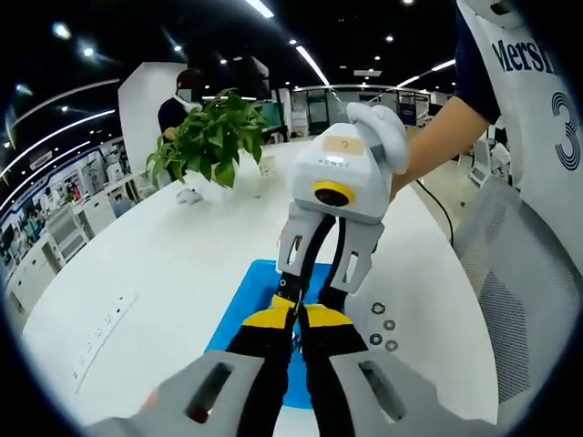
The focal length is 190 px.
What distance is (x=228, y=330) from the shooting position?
169 mm

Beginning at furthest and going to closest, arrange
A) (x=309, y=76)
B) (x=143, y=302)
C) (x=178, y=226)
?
(x=309, y=76) > (x=178, y=226) > (x=143, y=302)

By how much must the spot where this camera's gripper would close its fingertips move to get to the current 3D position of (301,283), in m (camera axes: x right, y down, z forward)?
(0.002, -0.004, 0.040)

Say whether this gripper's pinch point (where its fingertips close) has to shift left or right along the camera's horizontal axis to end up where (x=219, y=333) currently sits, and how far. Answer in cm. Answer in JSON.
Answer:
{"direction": "left", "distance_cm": 7.9}

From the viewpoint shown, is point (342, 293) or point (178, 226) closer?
point (342, 293)

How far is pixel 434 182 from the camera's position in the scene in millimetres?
2539

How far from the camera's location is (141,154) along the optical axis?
237.1cm

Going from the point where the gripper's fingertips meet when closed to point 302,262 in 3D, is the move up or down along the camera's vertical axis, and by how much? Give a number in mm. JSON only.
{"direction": "up", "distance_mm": 22}

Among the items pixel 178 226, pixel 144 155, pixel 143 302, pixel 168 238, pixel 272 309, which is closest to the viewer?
pixel 272 309

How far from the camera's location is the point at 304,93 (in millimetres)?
5445

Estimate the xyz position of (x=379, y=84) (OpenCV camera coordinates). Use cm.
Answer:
(275.2, -443.4, 470.7)

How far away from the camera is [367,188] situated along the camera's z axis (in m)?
0.107

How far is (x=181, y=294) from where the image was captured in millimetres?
263

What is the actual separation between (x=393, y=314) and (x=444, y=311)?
0.079m

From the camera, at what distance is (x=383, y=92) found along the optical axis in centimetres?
477.1

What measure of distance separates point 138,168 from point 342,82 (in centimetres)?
615.4

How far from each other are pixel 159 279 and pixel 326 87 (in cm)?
676.3

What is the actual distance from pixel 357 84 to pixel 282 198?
6544 mm

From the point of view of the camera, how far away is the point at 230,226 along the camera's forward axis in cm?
44.6

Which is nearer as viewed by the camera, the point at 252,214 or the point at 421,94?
the point at 252,214

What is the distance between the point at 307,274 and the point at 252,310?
112 mm

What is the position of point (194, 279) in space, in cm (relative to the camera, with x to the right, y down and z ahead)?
(-17.9, 10.6, 29.6)

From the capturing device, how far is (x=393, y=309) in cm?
21.1

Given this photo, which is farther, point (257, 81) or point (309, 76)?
point (309, 76)

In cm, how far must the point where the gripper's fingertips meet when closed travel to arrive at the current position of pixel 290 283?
4.2

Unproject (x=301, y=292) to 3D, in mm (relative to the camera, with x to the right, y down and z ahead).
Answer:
(5, 62, 155)

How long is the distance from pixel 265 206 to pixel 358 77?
6.384 m
